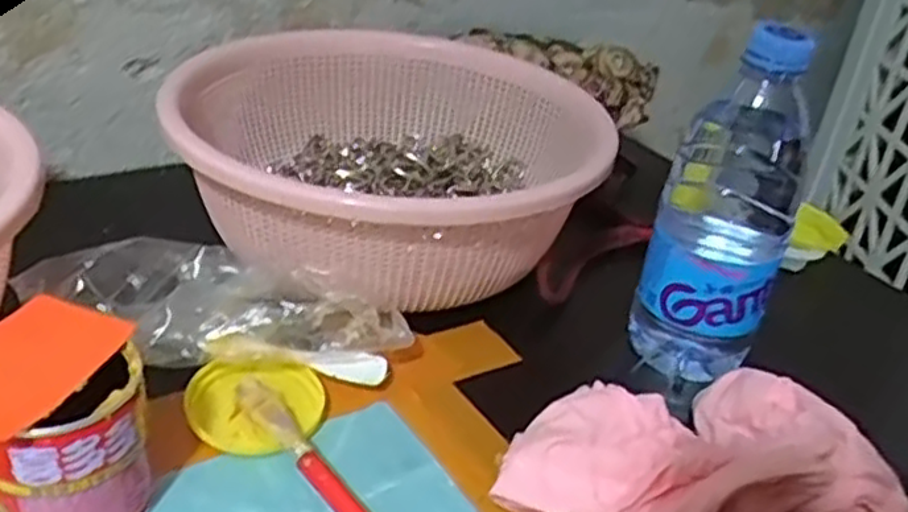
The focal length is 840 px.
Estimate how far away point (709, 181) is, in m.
0.425
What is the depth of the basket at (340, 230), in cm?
55.5
